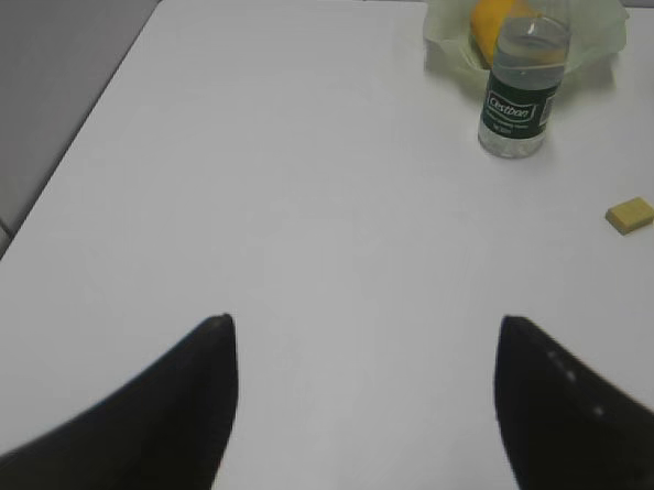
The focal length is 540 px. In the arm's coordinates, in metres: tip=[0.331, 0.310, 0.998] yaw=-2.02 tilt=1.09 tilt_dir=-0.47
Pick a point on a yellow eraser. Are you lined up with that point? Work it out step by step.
Yellow eraser: at (634, 213)
Going straight down, the gripper lands: below the image
Offset right in the image ≈ 0.227 m
Offset up in the image ≈ 0.229 m
Image right, in the arm's axes = (cos(yaw), sin(yaw)) = (cos(-2.02), sin(-2.02)) = (-0.434, -0.901)
Image up, in the arm's axes = (-sin(yaw), cos(yaw)) = (0.901, -0.434)
Move = offset right × image right + offset up × image up = 0.227 × (-0.434, -0.901) + 0.229 × (0.901, -0.434) = (0.108, -0.304) m
Target = tip + move = (0.331, 0.310) + (0.108, -0.304) = (0.439, 0.006) m
Distance to move = √(0.108² + (-0.304)²) = 0.323 m
Lined up (within 0.02 m)? 0.323 ≥ 0.02, so no
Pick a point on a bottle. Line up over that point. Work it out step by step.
Bottle: at (526, 72)
Going straight down, the gripper lands: below the image
Offset right in the image ≈ 0.137 m
Offset up in the image ≈ 0.309 m
Image right, in the arm's axes = (cos(yaw), sin(yaw)) = (cos(-2.02), sin(-2.02)) = (-0.434, -0.901)
Image up, in the arm's axes = (-sin(yaw), cos(yaw)) = (0.901, -0.434)
Move = offset right × image right + offset up × image up = 0.137 × (-0.434, -0.901) + 0.309 × (0.901, -0.434) = (0.219, -0.258) m
Target = tip + move = (0.331, 0.310) + (0.219, -0.258) = (0.550, 0.052) m
Distance to move = √(0.219² + (-0.258)²) = 0.338 m
Lined up before the move (within 0.02 m)? 0.338 ≥ 0.02, so no
